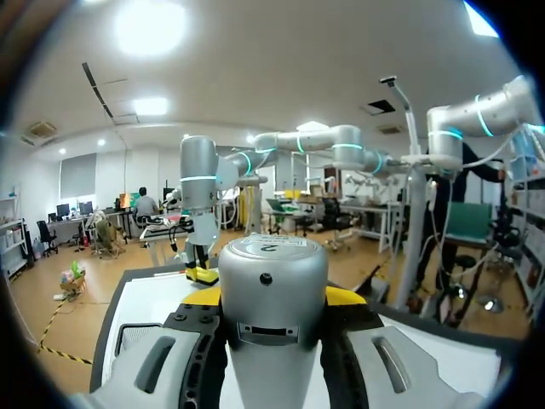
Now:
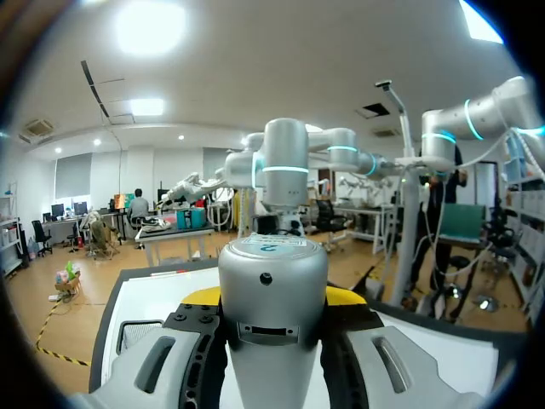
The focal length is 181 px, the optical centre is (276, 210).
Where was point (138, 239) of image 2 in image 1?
[143, 239]
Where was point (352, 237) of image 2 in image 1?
[359, 235]
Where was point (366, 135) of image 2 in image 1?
[372, 132]
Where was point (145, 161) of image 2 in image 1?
[150, 160]
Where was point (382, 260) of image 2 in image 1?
[388, 259]
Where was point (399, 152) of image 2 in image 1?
[406, 150]
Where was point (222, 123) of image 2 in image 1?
[227, 121]
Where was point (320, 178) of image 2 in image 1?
[326, 176]
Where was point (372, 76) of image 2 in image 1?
[377, 72]
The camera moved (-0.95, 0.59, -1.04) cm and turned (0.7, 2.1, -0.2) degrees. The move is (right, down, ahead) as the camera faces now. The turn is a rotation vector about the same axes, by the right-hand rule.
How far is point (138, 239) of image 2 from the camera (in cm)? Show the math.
Same point in image 1: (143, 239)
Lens distortion: too large to triangulate
Depth by eye ≈ 111.0 cm
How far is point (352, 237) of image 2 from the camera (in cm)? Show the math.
Same point in image 1: (359, 235)
Lens distortion: too large to triangulate
Depth by eye ≈ 375.3 cm
